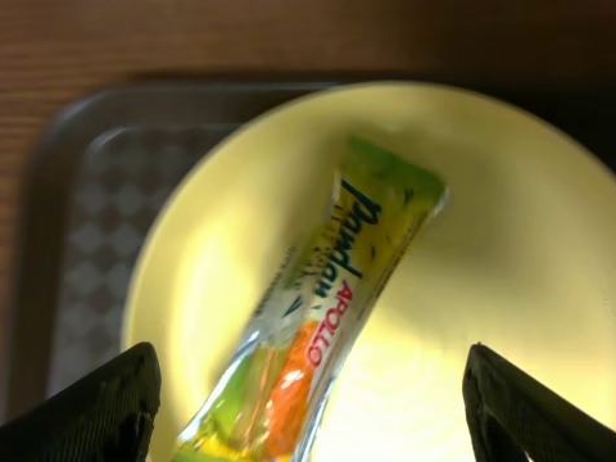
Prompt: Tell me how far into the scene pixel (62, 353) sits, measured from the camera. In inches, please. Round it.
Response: roughly 7 inches

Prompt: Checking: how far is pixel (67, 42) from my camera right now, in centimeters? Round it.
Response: roughly 19 centimeters

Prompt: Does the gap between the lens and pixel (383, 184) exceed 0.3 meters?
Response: nope

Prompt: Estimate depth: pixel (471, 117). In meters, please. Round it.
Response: roughly 0.14 meters

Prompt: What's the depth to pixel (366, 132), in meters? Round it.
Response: roughly 0.15 meters

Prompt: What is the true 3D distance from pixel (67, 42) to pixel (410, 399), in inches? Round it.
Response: roughly 9 inches

